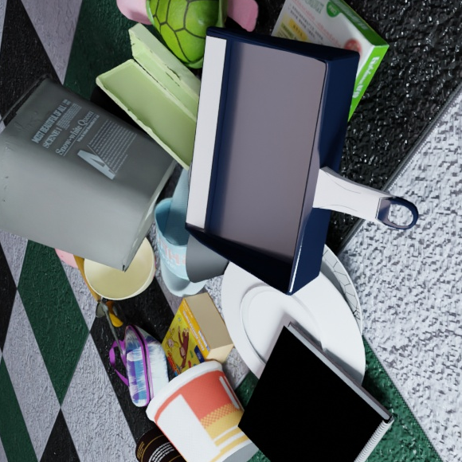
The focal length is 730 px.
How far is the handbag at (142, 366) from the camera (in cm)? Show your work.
Edge pixels: (125, 327), (160, 389)
Physical size across the view ≈ 12.5 cm
Size in the image = √((160 - 125)² + (389 - 327)²) = 71 px
Depth = focal length · physical size / size in the image = 730 · 12.5 / 71 = 128.5 cm
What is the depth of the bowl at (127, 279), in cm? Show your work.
Edge pixels: (85, 281), (155, 256)
Physical size across the view ≈ 12.0 cm
Size in the image = √((155 - 85)² + (281 - 256)²) = 74 px
Depth = focal length · physical size / size in the image = 730 · 12.0 / 74 = 118.4 cm
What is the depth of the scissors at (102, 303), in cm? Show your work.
Edge pixels: (75, 255), (114, 361)
Physical size across the view ≈ 18.8 cm
Size in the image = √((114 - 75)² + (361 - 255)²) = 113 px
Depth = focal length · physical size / size in the image = 730 · 18.8 / 113 = 121.5 cm
